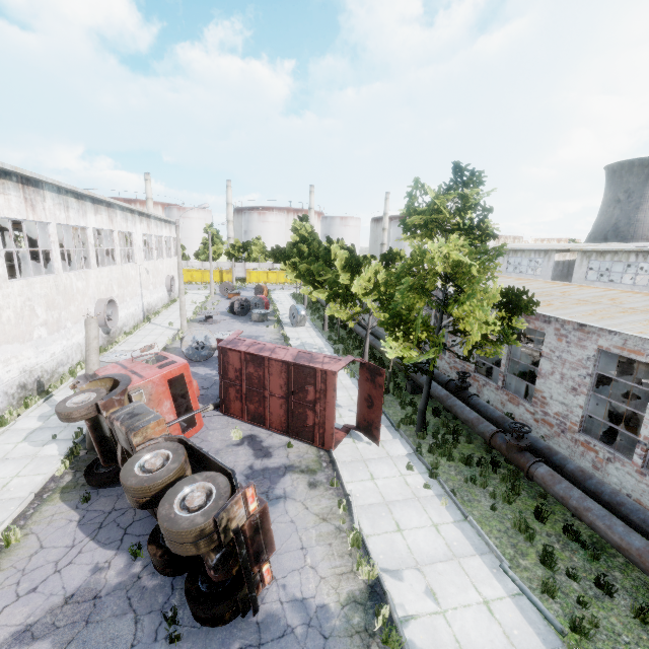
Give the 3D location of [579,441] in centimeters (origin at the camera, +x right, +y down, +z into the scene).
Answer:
(904, 415, 1150)

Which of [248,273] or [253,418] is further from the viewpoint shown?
[248,273]

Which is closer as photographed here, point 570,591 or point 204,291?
point 570,591

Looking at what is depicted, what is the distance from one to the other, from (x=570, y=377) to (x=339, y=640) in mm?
11099

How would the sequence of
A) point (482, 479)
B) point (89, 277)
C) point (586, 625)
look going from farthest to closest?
point (89, 277) > point (482, 479) > point (586, 625)

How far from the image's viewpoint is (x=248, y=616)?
21.3ft

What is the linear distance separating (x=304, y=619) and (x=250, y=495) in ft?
9.36

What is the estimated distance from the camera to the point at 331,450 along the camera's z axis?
11656 millimetres

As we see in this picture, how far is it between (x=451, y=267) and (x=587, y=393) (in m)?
6.59

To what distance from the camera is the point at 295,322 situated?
29.8 metres

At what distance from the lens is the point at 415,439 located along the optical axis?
12781 mm

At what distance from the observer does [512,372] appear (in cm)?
1539

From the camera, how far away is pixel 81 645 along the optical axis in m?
5.93

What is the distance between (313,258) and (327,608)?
910 inches

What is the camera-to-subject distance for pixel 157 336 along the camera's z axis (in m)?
25.7

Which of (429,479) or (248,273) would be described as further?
(248,273)

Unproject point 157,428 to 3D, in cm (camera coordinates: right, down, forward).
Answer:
(-407, 254, 792)

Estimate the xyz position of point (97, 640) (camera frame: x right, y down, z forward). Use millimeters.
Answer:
(-4196, 5848, 6008)

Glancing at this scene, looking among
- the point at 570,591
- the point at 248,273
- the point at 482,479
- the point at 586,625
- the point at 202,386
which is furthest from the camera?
the point at 248,273

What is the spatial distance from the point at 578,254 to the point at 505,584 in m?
37.6

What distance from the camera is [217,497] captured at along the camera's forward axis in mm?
5891

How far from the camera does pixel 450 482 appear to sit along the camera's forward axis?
34.4 ft

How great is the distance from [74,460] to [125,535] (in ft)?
14.4
